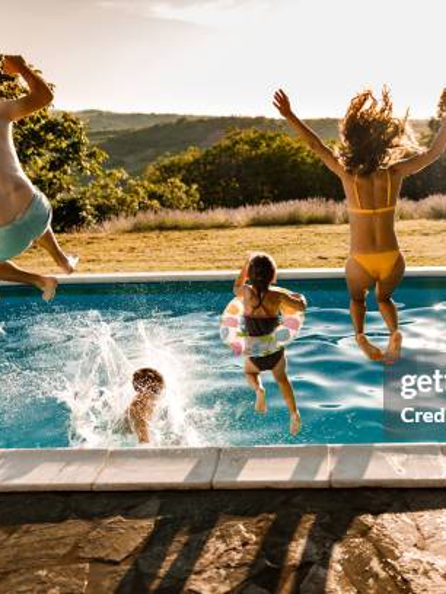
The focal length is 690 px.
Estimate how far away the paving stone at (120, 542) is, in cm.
333.2
